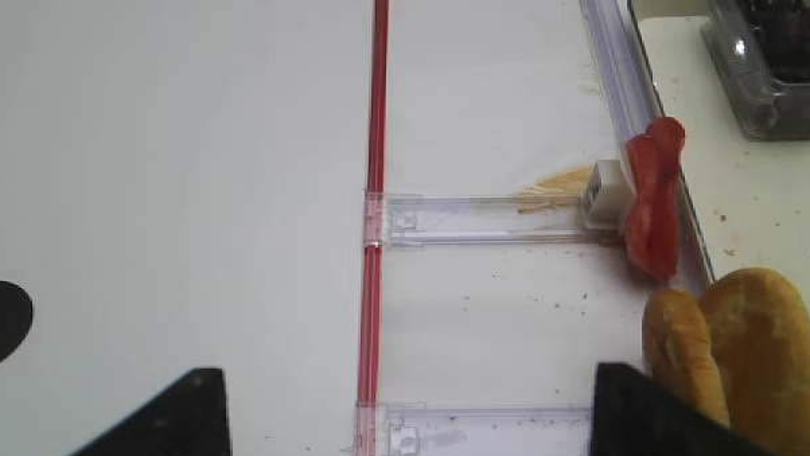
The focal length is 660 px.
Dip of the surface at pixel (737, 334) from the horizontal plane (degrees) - 79 degrees
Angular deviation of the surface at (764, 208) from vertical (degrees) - 89 degrees
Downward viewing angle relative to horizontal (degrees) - 54 degrees
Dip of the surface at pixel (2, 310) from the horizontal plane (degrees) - 1 degree
